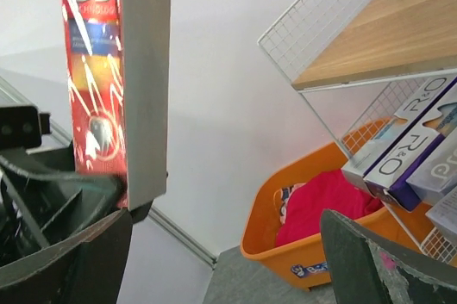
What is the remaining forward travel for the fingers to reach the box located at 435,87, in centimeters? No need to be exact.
Estimated 27 centimeters.

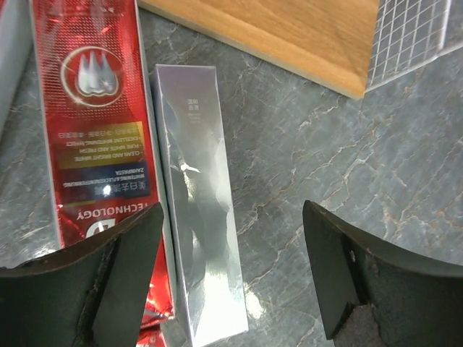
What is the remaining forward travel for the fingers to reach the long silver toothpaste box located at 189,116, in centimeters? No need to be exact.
Estimated 6 centimeters.

